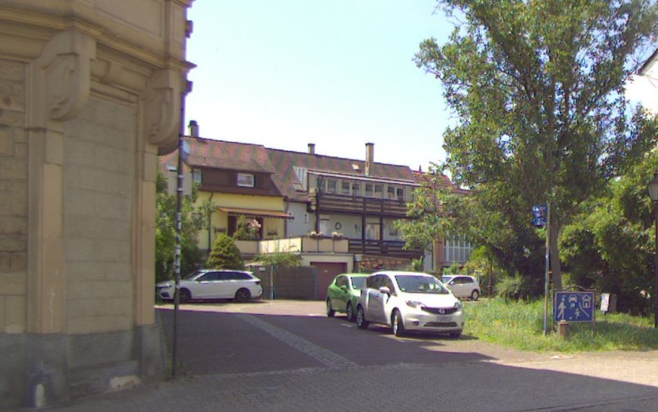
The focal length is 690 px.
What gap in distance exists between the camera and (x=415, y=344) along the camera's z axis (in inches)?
529

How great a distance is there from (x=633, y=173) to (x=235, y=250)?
20956mm

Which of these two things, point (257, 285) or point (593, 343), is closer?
point (593, 343)

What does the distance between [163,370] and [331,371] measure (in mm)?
2261

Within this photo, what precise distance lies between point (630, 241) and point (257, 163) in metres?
30.0

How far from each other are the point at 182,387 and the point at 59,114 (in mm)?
3373

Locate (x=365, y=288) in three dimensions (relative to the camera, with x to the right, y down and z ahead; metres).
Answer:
(0.98, 2.08, 18.16)

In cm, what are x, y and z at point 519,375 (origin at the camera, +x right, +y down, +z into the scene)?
(281, 241, 979)

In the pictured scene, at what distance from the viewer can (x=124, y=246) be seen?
953 cm

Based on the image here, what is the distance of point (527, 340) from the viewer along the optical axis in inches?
537

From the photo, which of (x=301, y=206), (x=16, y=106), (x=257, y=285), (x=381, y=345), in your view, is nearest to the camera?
(x=16, y=106)

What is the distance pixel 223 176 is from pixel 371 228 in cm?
1114

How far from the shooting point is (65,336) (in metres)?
8.66

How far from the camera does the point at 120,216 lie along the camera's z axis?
949 cm

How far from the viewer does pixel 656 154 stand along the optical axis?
2049 centimetres

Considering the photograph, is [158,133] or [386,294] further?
[386,294]

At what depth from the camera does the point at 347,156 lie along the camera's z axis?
53.7 m

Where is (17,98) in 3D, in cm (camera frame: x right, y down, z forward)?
(-332, -109, 852)

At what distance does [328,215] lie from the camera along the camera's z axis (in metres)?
48.9

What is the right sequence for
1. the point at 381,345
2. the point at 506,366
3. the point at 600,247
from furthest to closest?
the point at 600,247 → the point at 381,345 → the point at 506,366

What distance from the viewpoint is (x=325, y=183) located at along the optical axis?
162 ft

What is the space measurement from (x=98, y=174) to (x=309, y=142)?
1717 inches

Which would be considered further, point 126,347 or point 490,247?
point 490,247
